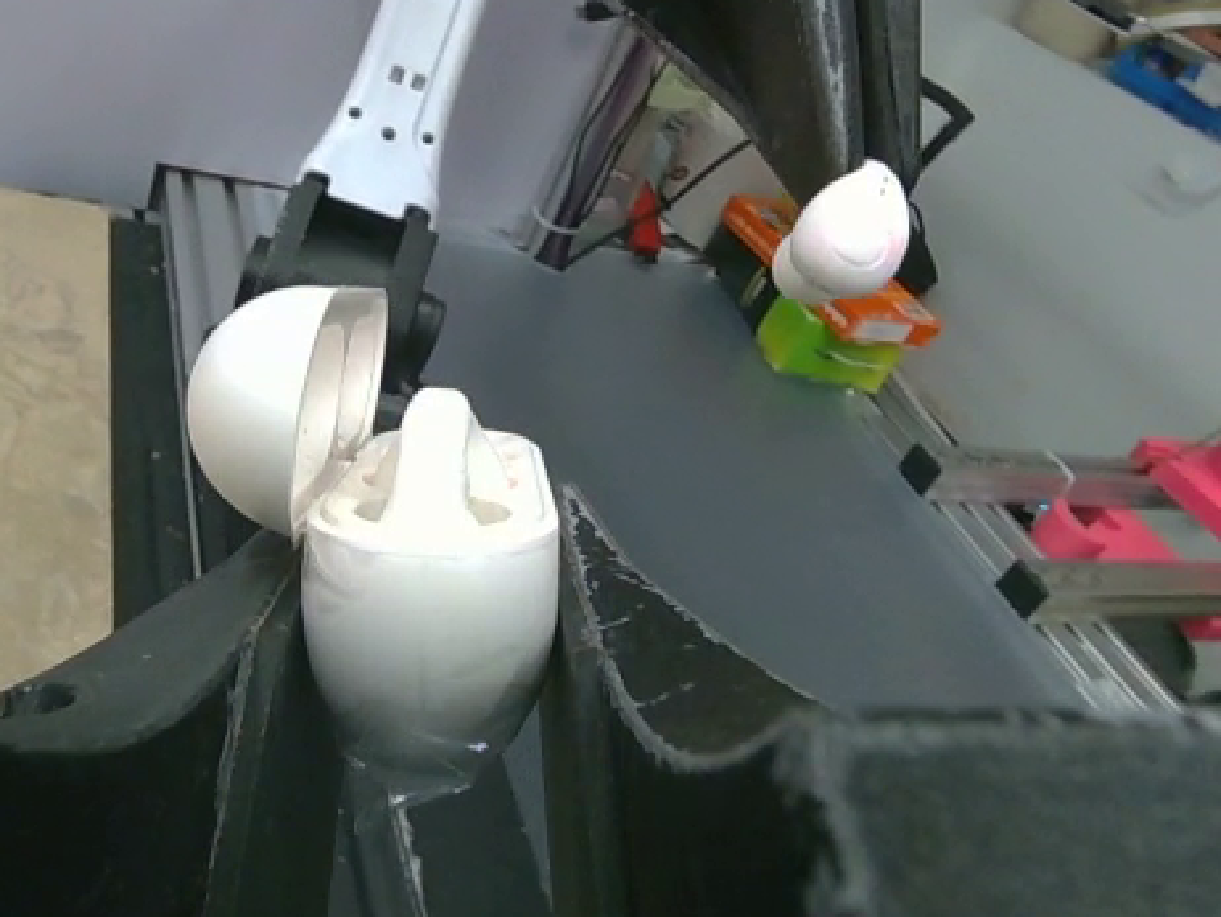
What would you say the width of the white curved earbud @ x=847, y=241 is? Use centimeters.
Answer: 2 centimeters.
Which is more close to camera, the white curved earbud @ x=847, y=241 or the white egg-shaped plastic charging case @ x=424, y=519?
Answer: The white egg-shaped plastic charging case.
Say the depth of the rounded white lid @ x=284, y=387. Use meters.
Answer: 0.10 meters.
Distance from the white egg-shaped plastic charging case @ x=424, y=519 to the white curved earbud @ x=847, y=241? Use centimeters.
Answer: 8 centimeters.
